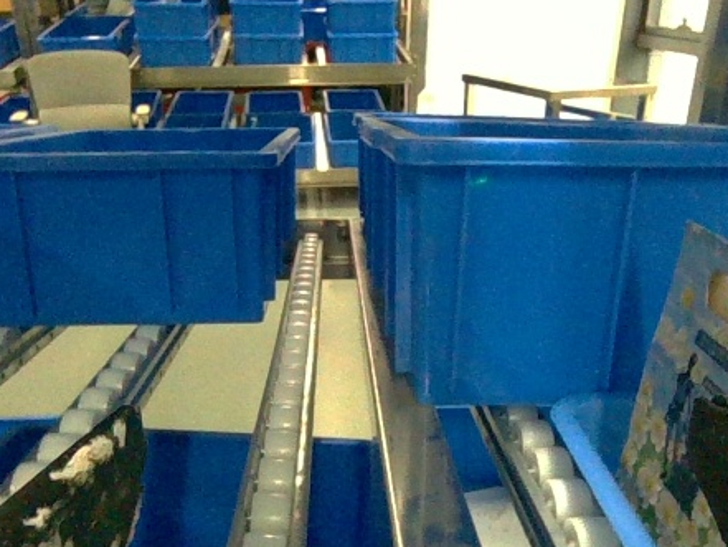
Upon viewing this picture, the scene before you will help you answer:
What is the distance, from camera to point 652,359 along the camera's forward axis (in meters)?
0.35

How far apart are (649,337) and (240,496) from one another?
27.0 cm

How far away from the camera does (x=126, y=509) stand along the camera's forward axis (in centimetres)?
9.2

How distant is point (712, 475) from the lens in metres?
0.10

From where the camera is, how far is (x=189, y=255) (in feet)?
2.10

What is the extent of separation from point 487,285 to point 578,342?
0.07 m

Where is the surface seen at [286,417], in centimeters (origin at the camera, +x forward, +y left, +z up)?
(47.6, 5.5, -10.3)

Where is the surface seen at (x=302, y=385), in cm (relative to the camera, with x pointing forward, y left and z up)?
(53.2, 4.9, -9.0)

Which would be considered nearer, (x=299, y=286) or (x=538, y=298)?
(x=538, y=298)

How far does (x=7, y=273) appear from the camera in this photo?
0.63m

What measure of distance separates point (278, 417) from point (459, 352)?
14.5 cm

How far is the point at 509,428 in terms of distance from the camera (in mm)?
467

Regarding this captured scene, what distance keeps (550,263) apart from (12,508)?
36.0cm

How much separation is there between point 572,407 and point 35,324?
515mm

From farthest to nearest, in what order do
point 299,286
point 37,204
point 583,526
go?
point 299,286 → point 37,204 → point 583,526

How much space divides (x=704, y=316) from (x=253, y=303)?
44.6cm

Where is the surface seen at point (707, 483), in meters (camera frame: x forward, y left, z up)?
(0.099, -0.052, -0.032)

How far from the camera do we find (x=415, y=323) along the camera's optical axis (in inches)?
16.55

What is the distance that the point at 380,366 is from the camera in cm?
49.0

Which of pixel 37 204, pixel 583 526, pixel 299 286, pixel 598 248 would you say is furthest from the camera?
pixel 299 286

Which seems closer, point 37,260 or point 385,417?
point 385,417

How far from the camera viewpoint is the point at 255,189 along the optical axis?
626mm
